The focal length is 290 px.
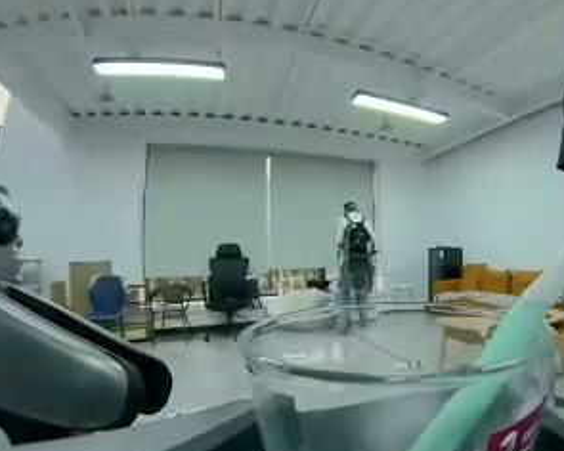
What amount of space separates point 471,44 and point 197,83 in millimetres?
2919

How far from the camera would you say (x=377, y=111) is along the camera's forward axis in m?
3.77

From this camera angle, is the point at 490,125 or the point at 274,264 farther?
the point at 274,264

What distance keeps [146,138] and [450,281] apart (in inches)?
188.13

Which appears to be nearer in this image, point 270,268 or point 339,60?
point 339,60

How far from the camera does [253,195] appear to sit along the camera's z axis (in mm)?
4454

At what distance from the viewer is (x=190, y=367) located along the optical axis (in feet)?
8.38

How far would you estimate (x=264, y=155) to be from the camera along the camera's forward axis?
4531 mm

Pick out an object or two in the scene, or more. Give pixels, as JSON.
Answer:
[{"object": "glass", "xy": [390, 429]}]

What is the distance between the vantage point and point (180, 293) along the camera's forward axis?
379.8 cm

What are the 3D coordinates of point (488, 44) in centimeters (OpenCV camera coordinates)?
(174.5, -180.5, 205.1)

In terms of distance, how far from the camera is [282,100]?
372.2 cm

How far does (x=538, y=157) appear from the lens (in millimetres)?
2530

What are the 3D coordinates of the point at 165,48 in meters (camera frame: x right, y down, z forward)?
(-1.080, -1.501, 2.456)

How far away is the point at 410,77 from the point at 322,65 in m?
0.92

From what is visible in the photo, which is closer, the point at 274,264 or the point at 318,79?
the point at 318,79

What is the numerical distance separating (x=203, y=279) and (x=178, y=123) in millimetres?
2178

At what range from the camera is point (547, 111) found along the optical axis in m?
2.40
